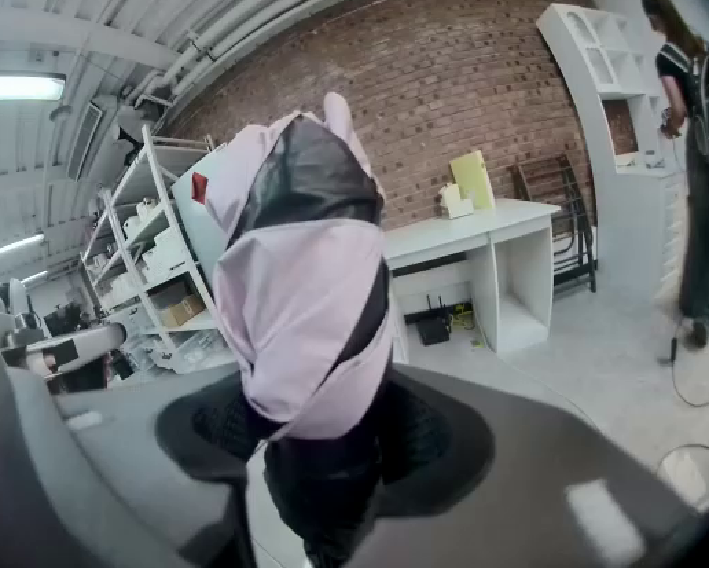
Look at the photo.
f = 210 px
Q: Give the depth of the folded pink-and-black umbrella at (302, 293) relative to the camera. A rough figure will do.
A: roughly 62 mm
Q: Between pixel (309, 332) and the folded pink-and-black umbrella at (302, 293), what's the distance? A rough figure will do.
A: roughly 12 mm
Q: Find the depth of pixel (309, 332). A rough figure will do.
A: roughly 63 mm
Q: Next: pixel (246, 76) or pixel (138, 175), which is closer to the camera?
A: pixel (138, 175)
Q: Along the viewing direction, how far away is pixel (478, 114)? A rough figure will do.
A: roughly 1018 mm
